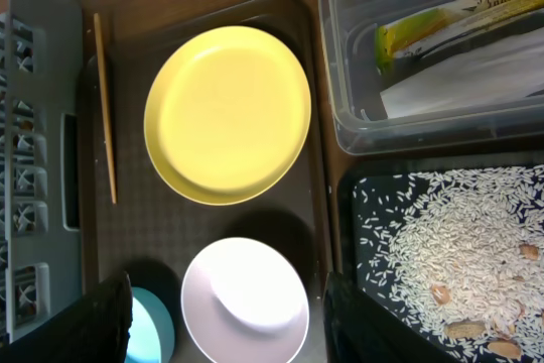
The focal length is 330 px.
Input: How far from the camera would you say the white bowl @ (245, 308) is? In inches, please.
Output: The depth at the white bowl @ (245, 308) is 12.9 inches.
Input: How far the fingers are from the yellow plate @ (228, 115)? In inches, please.
Output: The gap from the gripper tips to the yellow plate is around 10.9 inches.
Input: Say the move that gets the fingers lined up with the white bowl @ (245, 308). In inches, please.
Output: The horizontal and vertical correction to target the white bowl @ (245, 308) is 0.8 inches right and 7.2 inches down.
